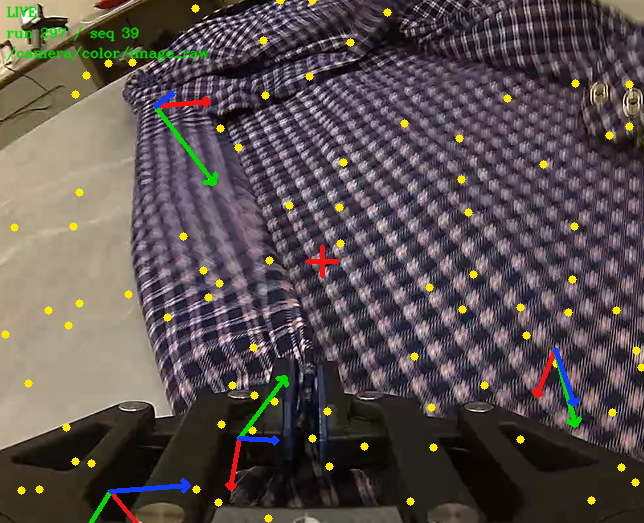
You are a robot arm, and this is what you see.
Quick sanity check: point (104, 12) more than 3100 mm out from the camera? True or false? false
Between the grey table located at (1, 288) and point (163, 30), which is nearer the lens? the grey table located at (1, 288)
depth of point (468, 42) 332 mm
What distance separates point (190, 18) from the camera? 1696 mm
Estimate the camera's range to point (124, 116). 508 mm
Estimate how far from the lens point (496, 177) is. 247 mm
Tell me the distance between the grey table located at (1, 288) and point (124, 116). 254 mm
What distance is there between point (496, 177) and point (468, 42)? 147 mm
